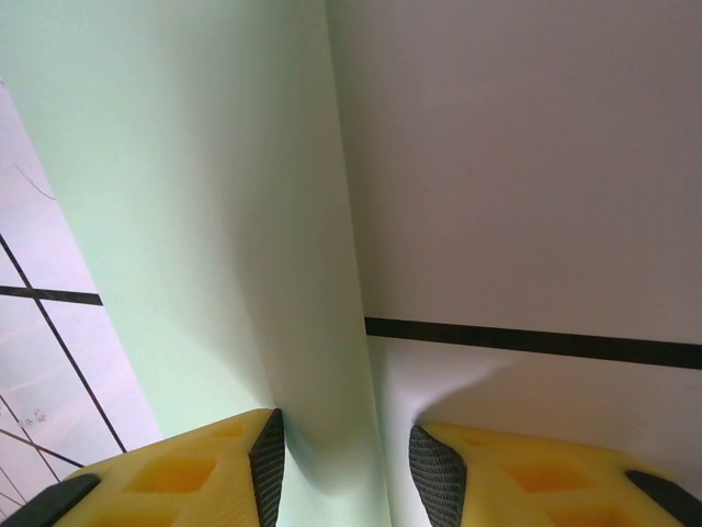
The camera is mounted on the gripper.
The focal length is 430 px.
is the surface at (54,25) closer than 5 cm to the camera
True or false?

False

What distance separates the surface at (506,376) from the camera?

Approximately 6 cm.

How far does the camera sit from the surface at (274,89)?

The surface at (274,89) sits about 6 cm away.

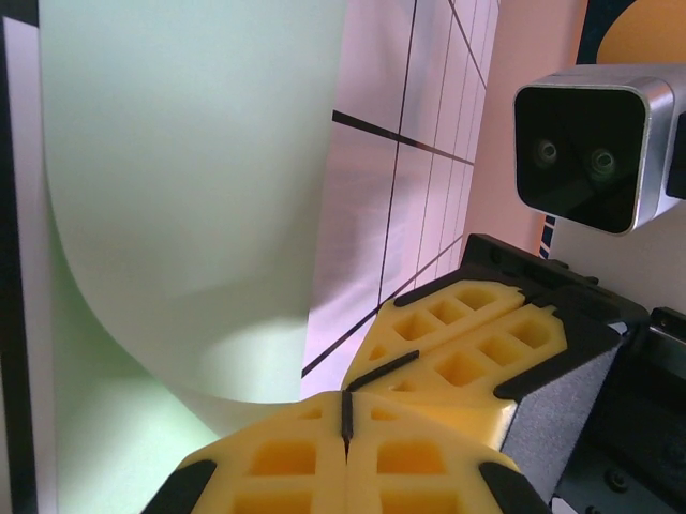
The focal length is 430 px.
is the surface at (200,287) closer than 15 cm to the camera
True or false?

True

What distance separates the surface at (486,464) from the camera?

Approximately 6 cm.

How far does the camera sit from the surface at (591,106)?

The surface at (591,106) sits about 11 cm away.

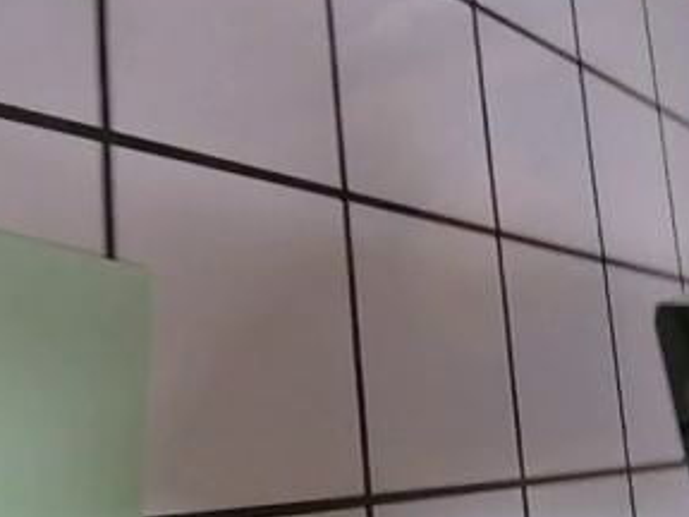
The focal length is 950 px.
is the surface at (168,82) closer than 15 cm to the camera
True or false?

False

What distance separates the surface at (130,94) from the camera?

Approximately 25 cm.

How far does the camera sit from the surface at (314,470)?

The surface at (314,470) sits about 28 cm away.

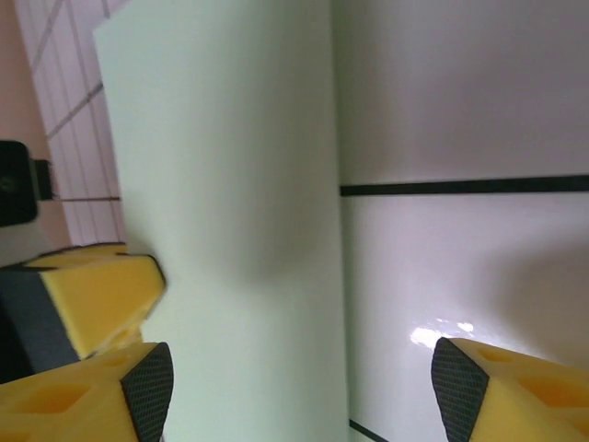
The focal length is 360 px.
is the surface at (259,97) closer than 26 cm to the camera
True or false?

True

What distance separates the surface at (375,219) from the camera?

Approximately 12 cm.

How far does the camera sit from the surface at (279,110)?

The surface at (279,110) sits about 11 cm away.

